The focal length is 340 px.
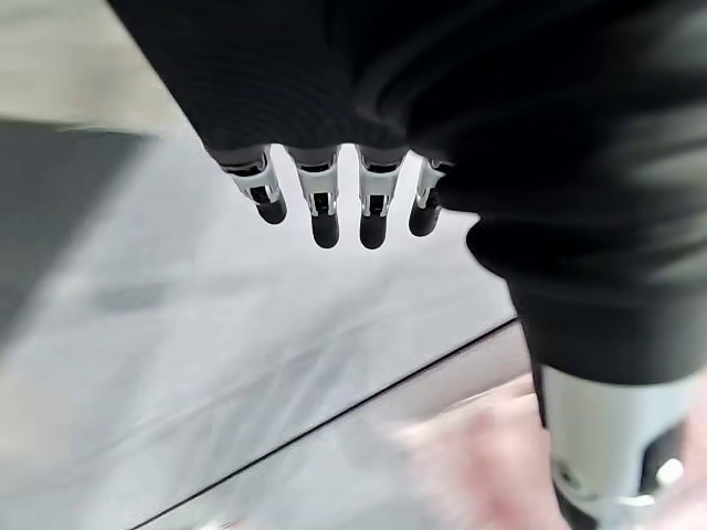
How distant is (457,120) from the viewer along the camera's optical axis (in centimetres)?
5.7

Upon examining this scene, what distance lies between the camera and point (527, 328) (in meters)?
0.08

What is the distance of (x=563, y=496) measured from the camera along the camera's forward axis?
9.2cm

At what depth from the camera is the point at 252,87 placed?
0.07m

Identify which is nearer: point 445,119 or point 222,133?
point 445,119

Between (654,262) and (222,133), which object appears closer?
(654,262)

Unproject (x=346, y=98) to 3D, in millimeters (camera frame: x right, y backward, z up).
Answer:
(-3, -68, 37)

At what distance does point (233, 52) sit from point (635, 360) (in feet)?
0.30

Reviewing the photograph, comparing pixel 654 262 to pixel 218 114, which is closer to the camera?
pixel 654 262

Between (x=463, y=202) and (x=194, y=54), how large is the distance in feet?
0.19

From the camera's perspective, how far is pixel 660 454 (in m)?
0.07

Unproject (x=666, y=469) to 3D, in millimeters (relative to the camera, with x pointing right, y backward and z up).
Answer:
(67, -75, -40)

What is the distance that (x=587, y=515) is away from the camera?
0.09 meters

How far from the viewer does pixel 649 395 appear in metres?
0.07

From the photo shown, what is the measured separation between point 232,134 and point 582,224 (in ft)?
0.26

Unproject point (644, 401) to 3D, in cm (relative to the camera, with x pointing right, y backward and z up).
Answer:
(5.4, -6.5, -2.2)

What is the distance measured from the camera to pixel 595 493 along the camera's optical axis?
0.08 meters

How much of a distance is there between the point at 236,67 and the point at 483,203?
52mm

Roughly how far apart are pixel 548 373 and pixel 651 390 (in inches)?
0.68

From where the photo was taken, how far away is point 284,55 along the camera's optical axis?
61 mm
